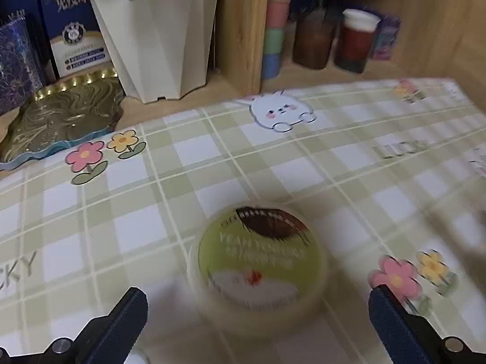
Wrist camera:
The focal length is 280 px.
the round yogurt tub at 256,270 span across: 0.079 metres.
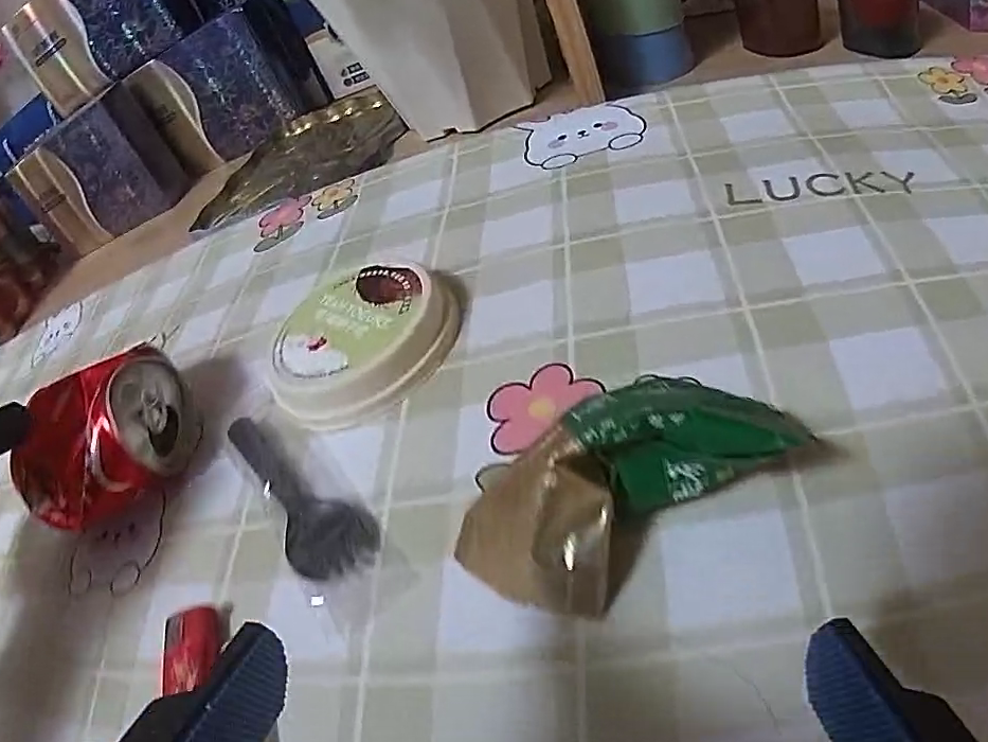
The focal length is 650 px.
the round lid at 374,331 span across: 0.081 metres.
